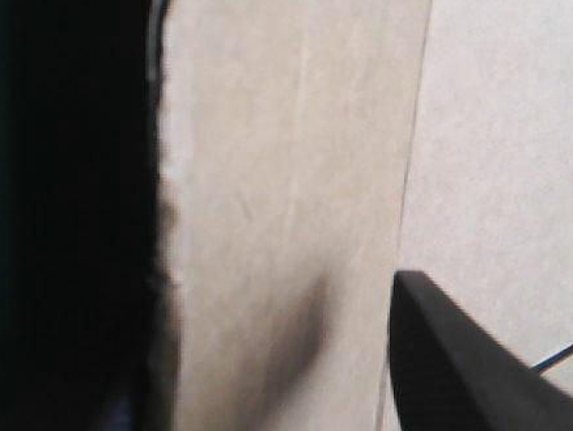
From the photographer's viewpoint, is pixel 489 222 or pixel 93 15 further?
pixel 489 222

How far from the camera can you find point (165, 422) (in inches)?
3.68

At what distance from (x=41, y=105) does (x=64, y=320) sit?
0.036 metres

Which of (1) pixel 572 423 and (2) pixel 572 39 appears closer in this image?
(1) pixel 572 423

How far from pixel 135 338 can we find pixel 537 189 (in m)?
0.148

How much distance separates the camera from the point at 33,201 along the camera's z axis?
3.88 inches

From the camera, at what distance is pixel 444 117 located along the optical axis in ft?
0.523

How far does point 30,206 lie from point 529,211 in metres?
0.154

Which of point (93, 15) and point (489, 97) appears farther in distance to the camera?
point (489, 97)

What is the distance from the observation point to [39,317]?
0.106 metres

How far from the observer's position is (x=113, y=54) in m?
0.098

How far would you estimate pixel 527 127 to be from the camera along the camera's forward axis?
18.7 centimetres

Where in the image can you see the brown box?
[288,131]

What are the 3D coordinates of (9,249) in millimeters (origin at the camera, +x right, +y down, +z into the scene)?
(-42, 5, 99)

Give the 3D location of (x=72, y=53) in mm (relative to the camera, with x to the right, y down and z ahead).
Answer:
(-32, -24, 95)

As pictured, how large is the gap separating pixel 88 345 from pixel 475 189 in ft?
0.394

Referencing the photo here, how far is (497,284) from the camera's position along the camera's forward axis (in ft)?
0.667

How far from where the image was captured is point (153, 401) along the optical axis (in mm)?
93
